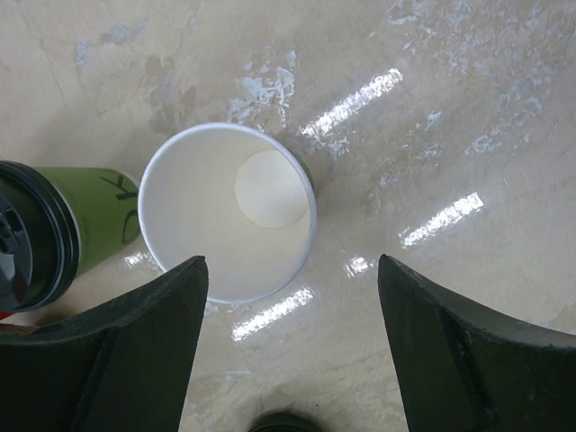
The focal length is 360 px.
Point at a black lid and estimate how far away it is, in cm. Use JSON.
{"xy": [39, 236], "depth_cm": 17.9}
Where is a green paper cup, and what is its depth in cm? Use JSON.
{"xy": [67, 218], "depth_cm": 18.9}
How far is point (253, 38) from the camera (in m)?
0.25
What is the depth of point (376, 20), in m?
0.24
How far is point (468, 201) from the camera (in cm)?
25.3
